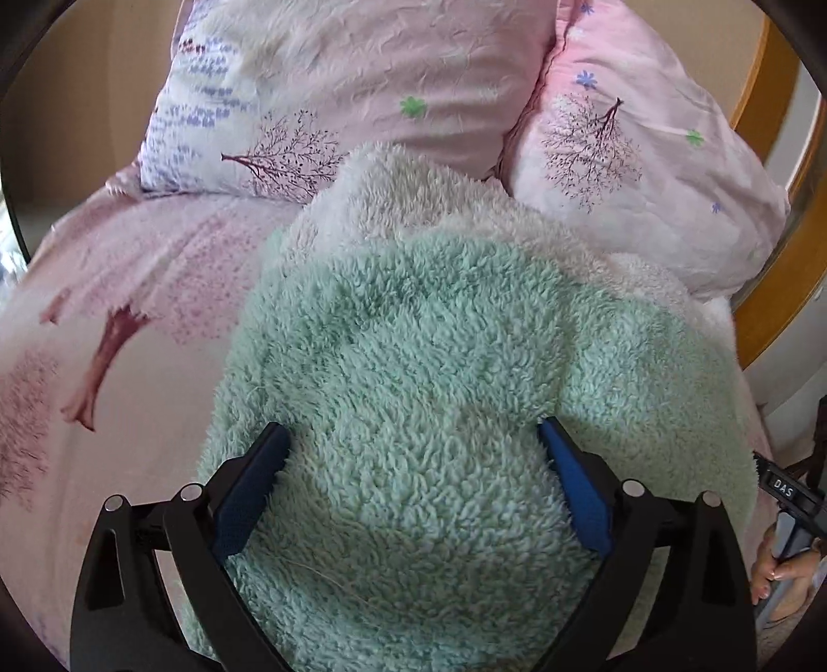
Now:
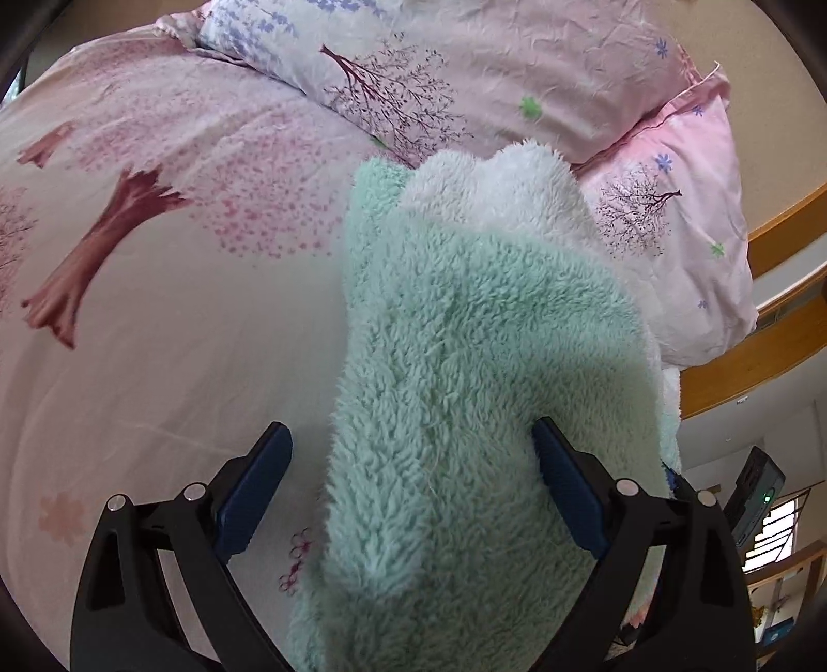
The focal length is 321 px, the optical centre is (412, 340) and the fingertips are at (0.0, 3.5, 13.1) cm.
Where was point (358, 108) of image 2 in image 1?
[274, 188]
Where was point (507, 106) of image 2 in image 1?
[389, 118]
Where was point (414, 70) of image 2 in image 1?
[294, 136]
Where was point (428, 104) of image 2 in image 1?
[320, 157]
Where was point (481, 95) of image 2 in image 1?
[360, 123]
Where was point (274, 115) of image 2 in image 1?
[211, 225]
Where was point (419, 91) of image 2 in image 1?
[307, 151]
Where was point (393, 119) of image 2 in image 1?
[301, 184]
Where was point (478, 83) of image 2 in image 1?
[353, 114]
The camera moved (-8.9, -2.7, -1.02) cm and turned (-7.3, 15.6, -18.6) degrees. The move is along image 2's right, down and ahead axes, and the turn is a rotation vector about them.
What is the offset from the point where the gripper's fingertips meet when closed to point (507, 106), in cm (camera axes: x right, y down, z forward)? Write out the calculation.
Match in image 1: (389, 118)
Lens distortion: too large to triangulate
Depth ≈ 20.5 cm
Right of the camera ≈ 7.9 cm
Down from the camera ≈ -19.4 cm
Offset = (right, down, depth) - fingertips = (7.9, -19.4, 20.5) - (0.0, 3.5, 13.1) = (7.9, -22.9, 7.4) cm
Between the fingers? no
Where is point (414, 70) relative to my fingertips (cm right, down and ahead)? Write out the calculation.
Match in image 1: (294, 136)
Lens distortion: too large to triangulate
Depth ≈ 17.9 cm
Right of the camera ≈ 0.2 cm
Down from the camera ≈ -20.5 cm
Offset = (right, down, depth) - fingertips = (0.2, -20.5, 17.9) - (0.0, 3.5, 13.1) = (0.2, -24.0, 4.8) cm
Between the fingers? no
